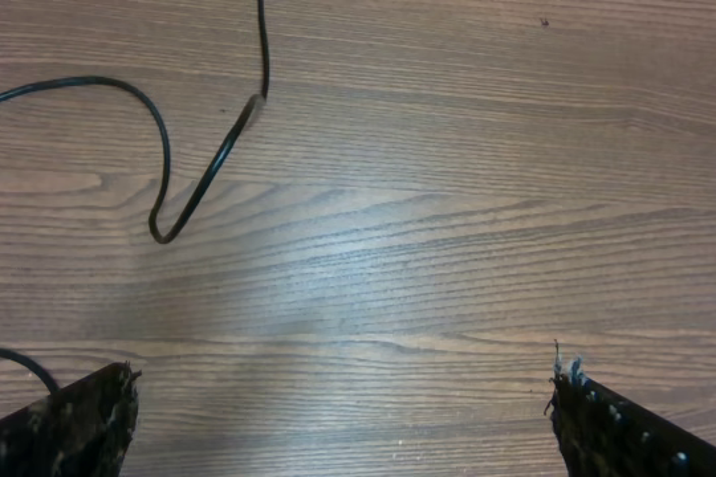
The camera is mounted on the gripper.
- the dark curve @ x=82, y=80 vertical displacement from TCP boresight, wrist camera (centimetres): up by 4
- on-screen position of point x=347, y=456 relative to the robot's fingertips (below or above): below
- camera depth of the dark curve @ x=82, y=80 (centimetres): 33
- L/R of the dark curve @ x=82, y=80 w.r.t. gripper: left
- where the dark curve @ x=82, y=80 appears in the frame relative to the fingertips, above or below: above
